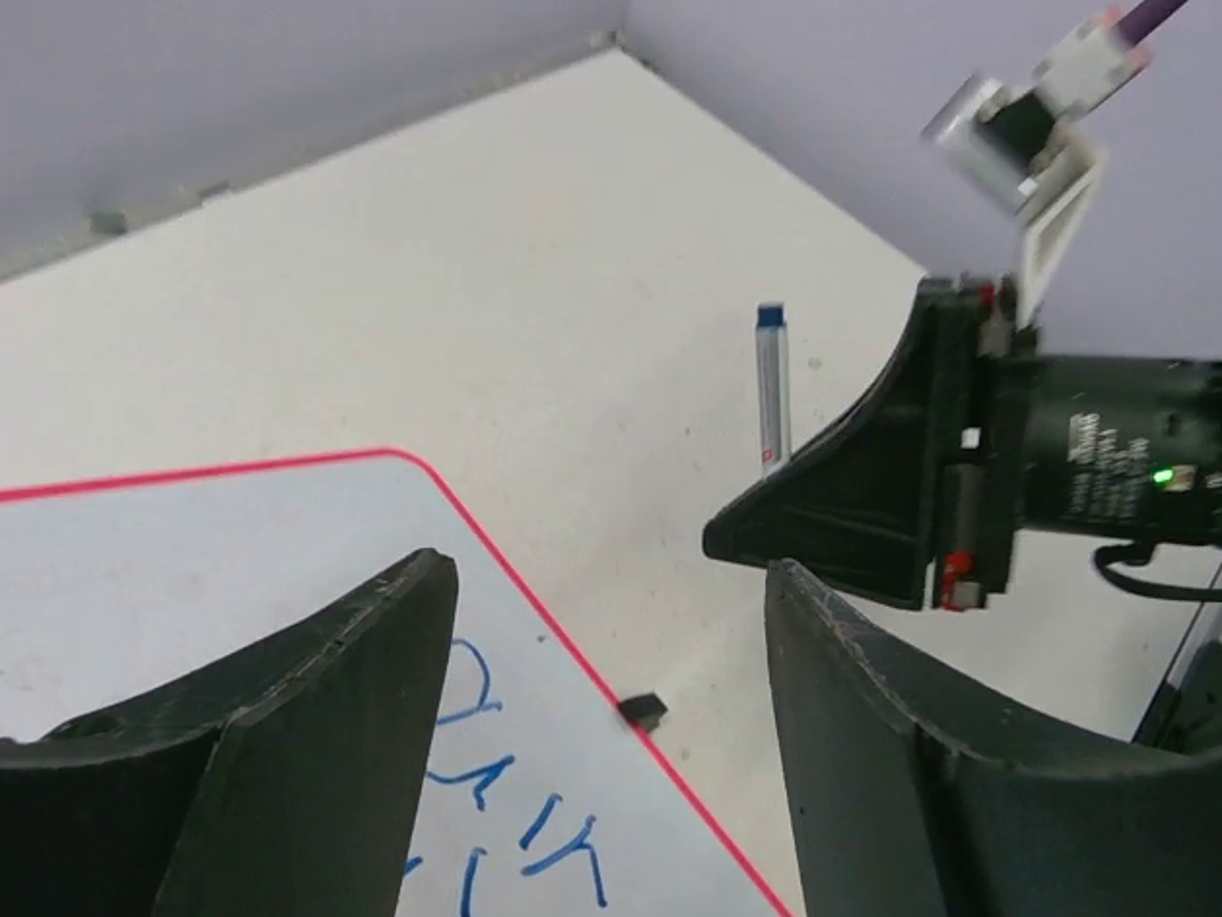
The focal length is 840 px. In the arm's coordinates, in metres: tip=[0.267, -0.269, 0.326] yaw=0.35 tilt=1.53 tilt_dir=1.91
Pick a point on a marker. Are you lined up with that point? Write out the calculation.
Marker: at (772, 315)
Spot straight below the gripper: (490, 856)
Gap right in the image ≈ 0.065 m
Gap up in the image ≈ 0.139 m
Image right, in the arm's axes = (cos(yaw), sin(yaw)) = (cos(0.35), sin(0.35)) = (0.939, 0.343)
Image up, in the arm's axes = (-sin(yaw), cos(yaw)) = (-0.343, 0.939)
Move = gap right · image right + gap up · image up = 0.065 · (0.939, 0.343) + 0.139 · (-0.343, 0.939) = (0.013, 0.153) m
Target = tip + move = (0.267, -0.269) + (0.013, 0.153) = (0.280, -0.116) m
Length of the move = √(0.013² + 0.153²) = 0.154 m
Lined up (within 0.02 m)? 0.154 ≥ 0.02, so no
